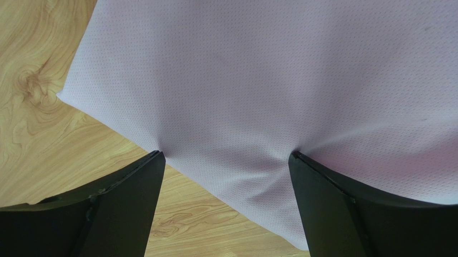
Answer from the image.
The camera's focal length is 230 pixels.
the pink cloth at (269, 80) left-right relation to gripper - Right
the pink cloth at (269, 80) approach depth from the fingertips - 0.8 inches
